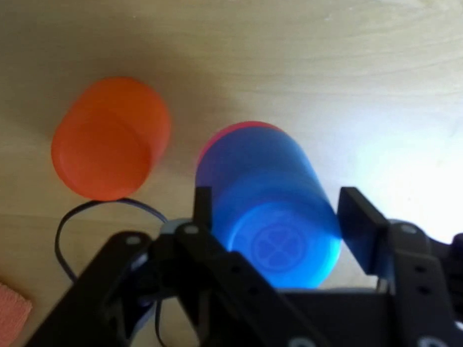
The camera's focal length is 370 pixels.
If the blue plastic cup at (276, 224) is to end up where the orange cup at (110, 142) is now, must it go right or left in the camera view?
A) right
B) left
B) left
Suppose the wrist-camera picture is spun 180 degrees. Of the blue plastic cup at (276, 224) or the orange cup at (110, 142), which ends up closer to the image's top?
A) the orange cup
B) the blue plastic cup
B) the blue plastic cup
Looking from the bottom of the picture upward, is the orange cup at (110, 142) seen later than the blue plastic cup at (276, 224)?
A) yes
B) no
A) yes
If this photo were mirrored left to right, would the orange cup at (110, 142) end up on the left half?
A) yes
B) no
B) no
